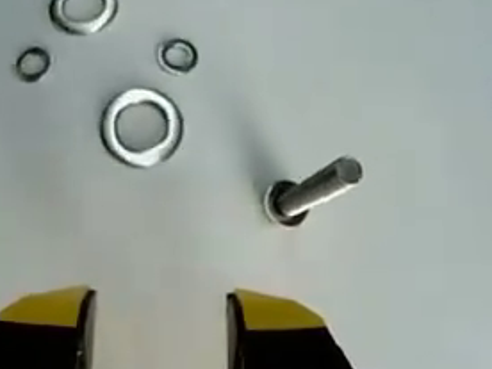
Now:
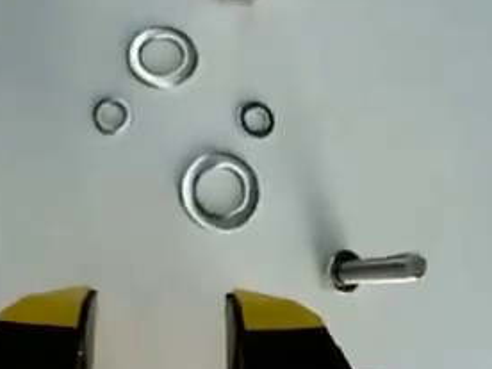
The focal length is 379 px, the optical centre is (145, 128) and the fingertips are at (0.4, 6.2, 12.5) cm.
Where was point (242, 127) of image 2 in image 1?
[164, 63]
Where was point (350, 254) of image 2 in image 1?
[288, 183]
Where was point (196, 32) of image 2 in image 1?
out of view
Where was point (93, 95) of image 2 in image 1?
[17, 48]
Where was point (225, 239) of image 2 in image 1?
[153, 176]
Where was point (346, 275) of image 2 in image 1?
[286, 205]
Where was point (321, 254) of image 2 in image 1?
[255, 182]
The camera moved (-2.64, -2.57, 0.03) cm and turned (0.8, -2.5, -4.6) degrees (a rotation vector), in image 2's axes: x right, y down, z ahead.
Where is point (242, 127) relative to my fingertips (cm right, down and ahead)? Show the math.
Same point in image 1: (164, 63)
Lens distortion: small
Corrected for the turn = (164, 63) rotated by (-0.8, 2.5, 4.6) degrees = (186, 71)
Disparity in x = 186 - 242 = -56 px
Pixels from centre = 186 - 145 = 41 px
Depth = (focal length * move right - pixels from centre * move ahead) / disparity = (379 * (-2.64) - 41 * 0.03) / (-56) = (-1000.56 - 1.23) / (-56) = -1001.79 / (-56) = 17.9 cm
Right of the camera = (x - centre x) * depth / focal length = (242 - 145) * 17.9 / 379 = 4.6 cm
Down from the camera = (y - centre y) * depth / focal length = (127 - 128) * 17.9 / 379 = 0.0 cm
Offset = (right, down, depth) - fingertips = (4.6, 0.0, 17.9) - (0.4, 6.2, 12.5) = (4.2, -6.2, 5.4) cm
Would closing now pinch that exact spot? no
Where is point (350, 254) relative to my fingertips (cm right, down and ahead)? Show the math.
Same point in image 1: (288, 183)
Lens distortion: too large to triangulate
Estimated depth: about 14.2 cm
Right of the camera: about 9.0 cm
Down from the camera: about 5.5 cm
Offset = (right, down, depth) - fingertips = (9.0, 5.5, 14.2) - (0.4, 6.2, 12.5) = (8.6, -0.7, 1.7) cm
Would closing now pinch that exact spot? no
